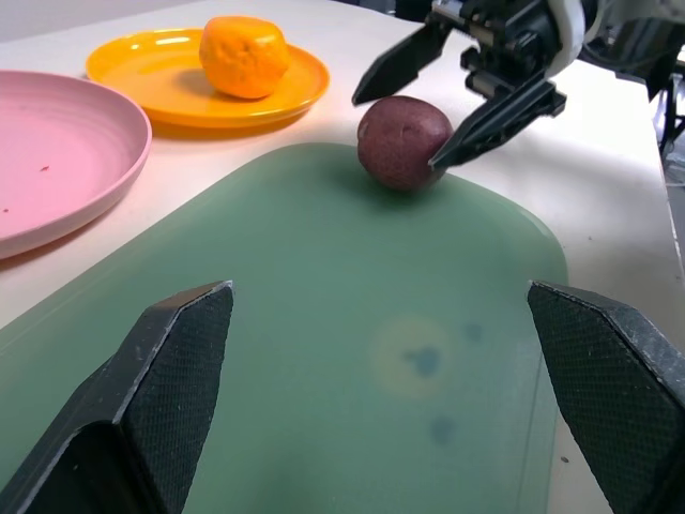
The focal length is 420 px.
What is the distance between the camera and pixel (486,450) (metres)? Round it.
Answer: 0.16
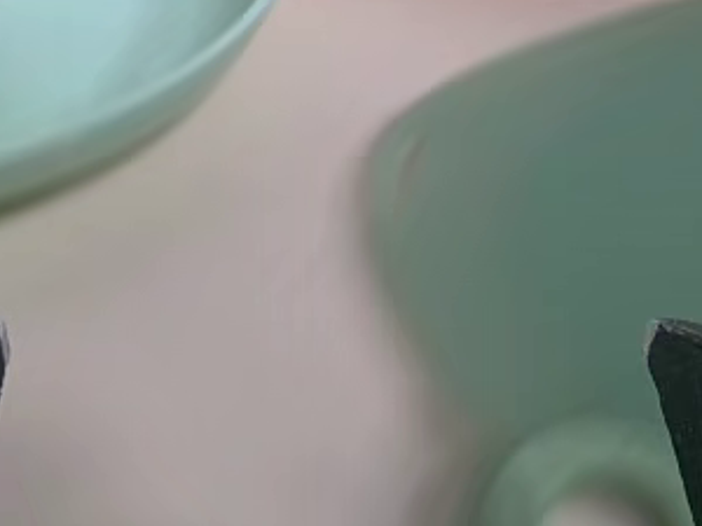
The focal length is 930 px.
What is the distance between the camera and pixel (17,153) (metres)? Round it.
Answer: 0.17
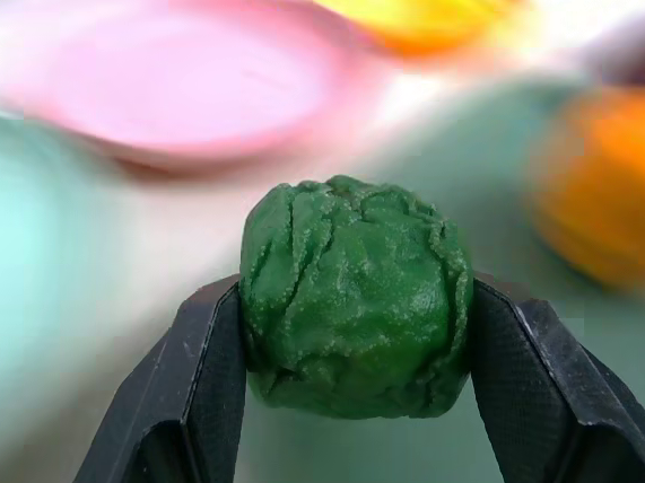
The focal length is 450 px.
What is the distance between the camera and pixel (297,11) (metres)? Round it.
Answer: 0.31
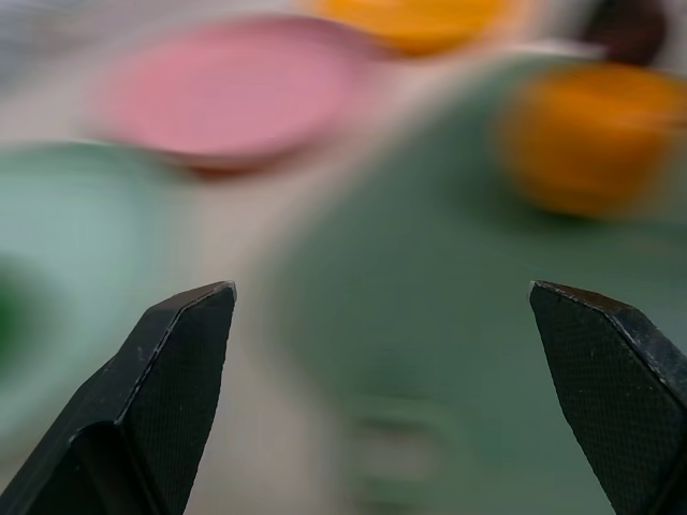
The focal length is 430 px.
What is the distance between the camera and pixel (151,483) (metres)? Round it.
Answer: 0.06
